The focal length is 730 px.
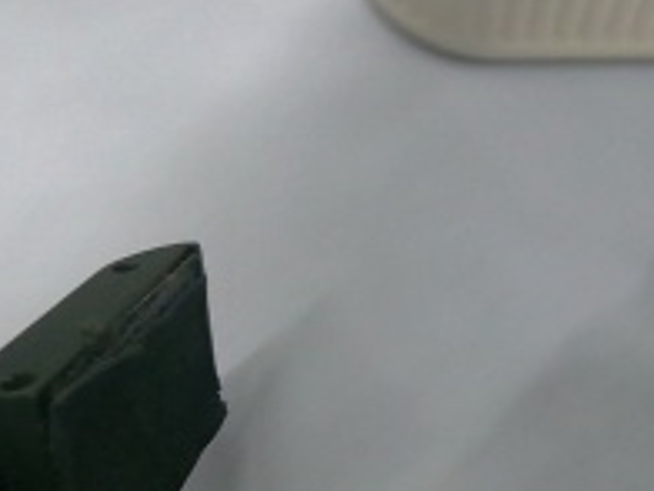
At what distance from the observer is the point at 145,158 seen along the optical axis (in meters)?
0.139

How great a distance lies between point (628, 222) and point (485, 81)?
0.040 m

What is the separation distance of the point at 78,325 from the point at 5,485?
1.7 centimetres

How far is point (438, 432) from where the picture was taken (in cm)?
11.0

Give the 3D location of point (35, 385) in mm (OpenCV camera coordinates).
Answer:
(-25, 12, 68)

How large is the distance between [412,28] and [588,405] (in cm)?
7.9

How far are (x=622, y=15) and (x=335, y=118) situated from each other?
0.057 metres

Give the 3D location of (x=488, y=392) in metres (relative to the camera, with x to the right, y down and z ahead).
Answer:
(0.026, 0.023, 0.112)

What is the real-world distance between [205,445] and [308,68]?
0.075 m

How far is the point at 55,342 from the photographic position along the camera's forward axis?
0.250 ft

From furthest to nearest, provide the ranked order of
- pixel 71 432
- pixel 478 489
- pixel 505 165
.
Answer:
pixel 505 165
pixel 478 489
pixel 71 432

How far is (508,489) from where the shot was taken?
0.344 ft

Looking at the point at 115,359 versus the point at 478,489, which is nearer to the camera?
the point at 115,359

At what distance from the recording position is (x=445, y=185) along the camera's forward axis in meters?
0.130

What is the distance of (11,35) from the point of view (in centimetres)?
15.6

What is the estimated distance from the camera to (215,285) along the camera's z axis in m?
0.126

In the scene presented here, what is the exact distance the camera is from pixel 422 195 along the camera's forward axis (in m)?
0.130

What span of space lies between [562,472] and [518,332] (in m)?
0.024

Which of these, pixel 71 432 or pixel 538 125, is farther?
pixel 538 125

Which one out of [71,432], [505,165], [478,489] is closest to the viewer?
[71,432]

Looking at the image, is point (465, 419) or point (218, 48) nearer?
point (465, 419)

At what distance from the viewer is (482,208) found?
128mm

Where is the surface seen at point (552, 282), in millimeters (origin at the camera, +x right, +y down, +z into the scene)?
(39, 6, 120)
